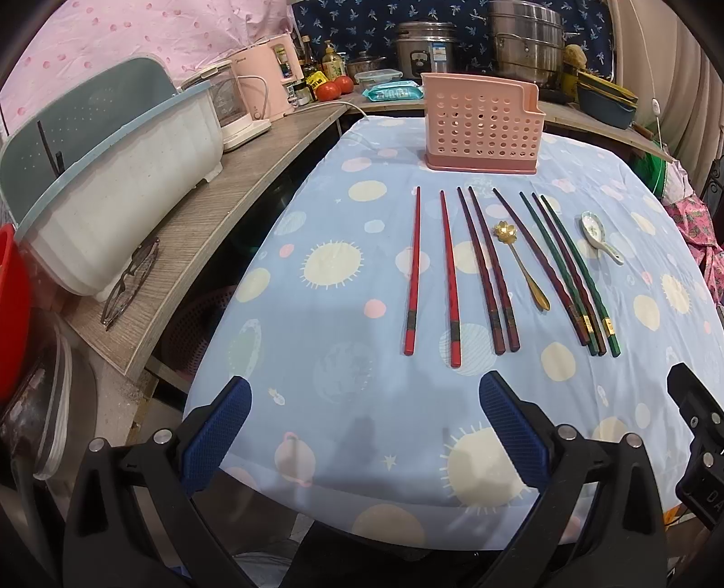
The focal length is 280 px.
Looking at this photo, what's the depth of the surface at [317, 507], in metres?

0.155 metres

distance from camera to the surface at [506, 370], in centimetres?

19.3 centimetres

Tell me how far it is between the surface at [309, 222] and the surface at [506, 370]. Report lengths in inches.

11.1 inches

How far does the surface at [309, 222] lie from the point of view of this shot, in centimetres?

34.7 centimetres

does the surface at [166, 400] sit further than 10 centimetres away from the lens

yes

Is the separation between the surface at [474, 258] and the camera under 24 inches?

yes

